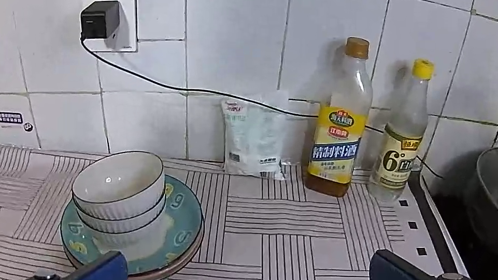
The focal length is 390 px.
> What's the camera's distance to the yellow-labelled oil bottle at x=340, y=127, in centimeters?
56 centimeters.
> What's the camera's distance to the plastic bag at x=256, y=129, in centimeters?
60 centimeters.
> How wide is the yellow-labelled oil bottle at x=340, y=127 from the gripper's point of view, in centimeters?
7 centimeters.
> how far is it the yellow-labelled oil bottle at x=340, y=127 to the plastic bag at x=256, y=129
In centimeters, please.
13 centimeters.
